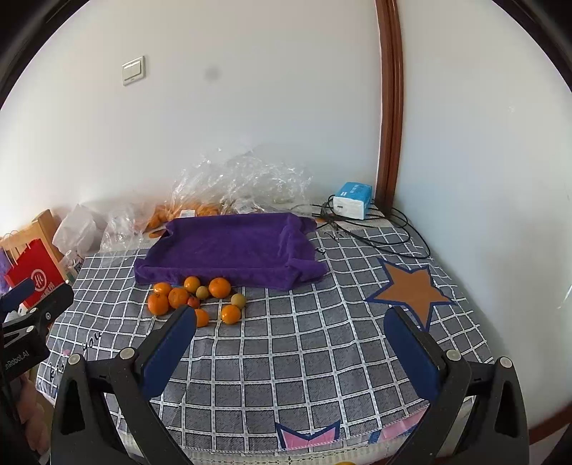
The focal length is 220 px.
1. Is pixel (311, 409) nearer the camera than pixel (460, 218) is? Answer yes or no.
Yes.
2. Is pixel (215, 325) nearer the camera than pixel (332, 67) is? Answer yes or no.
Yes.
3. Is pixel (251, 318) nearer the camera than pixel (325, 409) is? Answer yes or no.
No.
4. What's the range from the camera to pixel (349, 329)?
About 30.9 centimeters.
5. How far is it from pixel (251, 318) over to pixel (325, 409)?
About 18.7 centimeters.
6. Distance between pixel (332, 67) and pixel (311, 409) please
About 79.0 centimeters.
